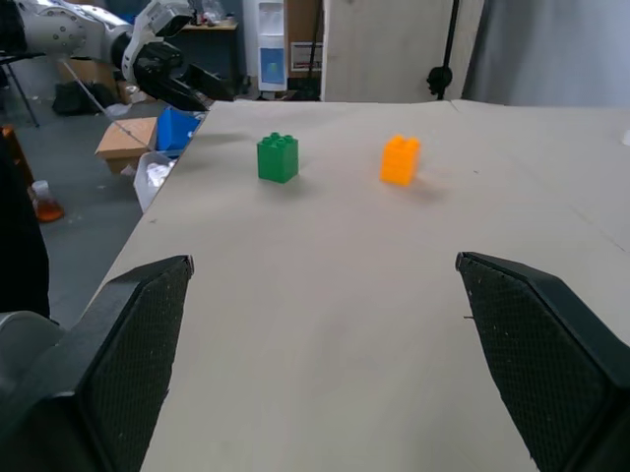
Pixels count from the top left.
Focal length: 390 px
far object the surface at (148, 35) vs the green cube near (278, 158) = The surface at (148, 35)
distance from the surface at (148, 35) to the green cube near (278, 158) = 9 inches
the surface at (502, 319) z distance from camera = 3 inches
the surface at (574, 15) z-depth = 35 inches
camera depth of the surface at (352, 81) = 44 inches
